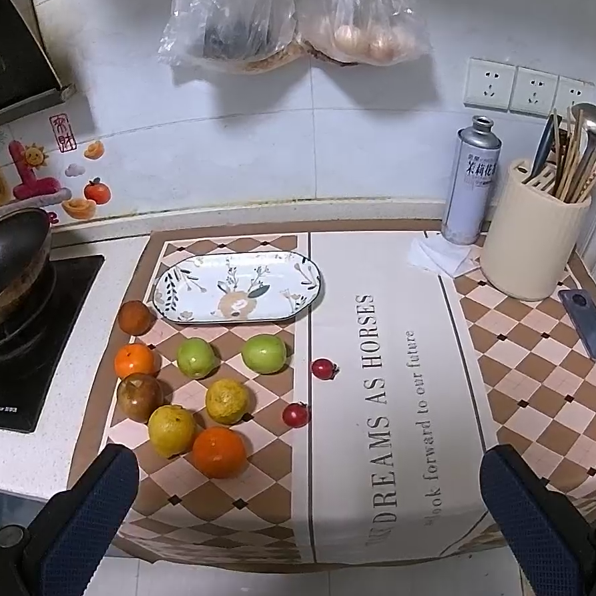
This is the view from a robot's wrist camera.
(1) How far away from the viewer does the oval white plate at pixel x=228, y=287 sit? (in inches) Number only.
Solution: 27.1
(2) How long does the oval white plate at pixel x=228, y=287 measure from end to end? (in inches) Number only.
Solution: 11.1
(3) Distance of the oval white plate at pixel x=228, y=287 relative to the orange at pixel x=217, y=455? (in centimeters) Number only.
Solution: 31.7
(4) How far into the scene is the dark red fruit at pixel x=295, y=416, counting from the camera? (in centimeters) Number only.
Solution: 51.9
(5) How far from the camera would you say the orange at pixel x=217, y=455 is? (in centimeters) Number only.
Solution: 46.3
